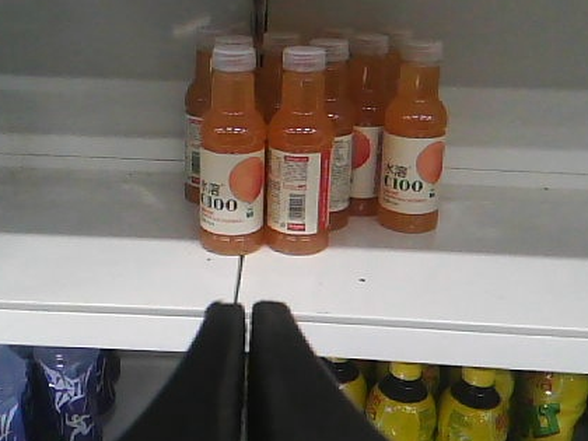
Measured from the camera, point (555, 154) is 871 millimeters away.
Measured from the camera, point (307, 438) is 77 millimeters away.
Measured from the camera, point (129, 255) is 656 millimeters away.
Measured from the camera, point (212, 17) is 813 millimeters away.
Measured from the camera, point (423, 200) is 723 millimeters away.
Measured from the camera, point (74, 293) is 586 millimeters away.
